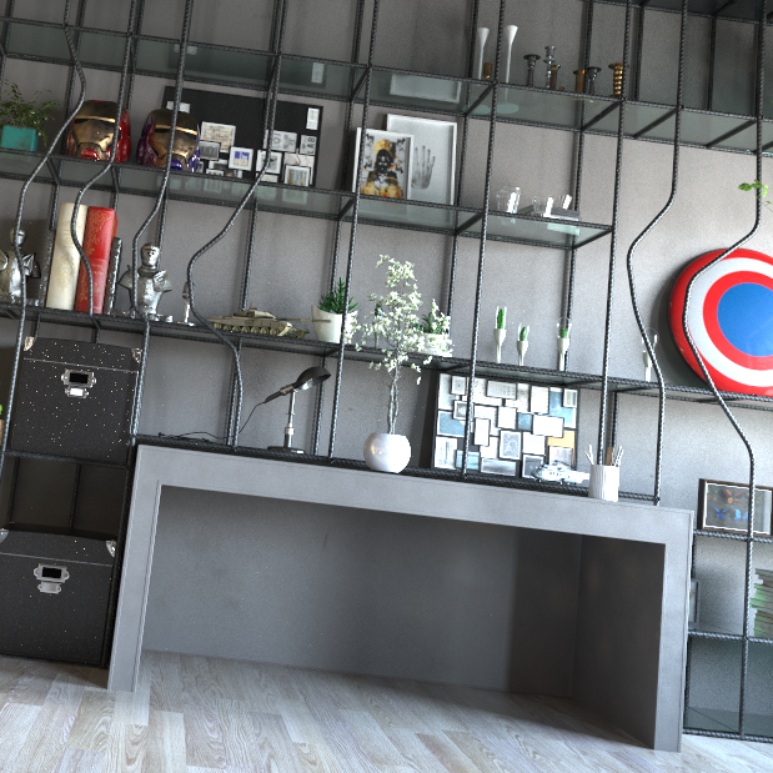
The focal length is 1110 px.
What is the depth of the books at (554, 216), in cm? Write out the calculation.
Opposite edges: (518, 212), (579, 216)
True size ≈ 27.8 cm
Size in the image = √((579 - 518)² + (216 - 212)²) = 61 px
Depth = focal length · true size / size in the image = 1110 · 27.8 / 61 = 505.9 cm
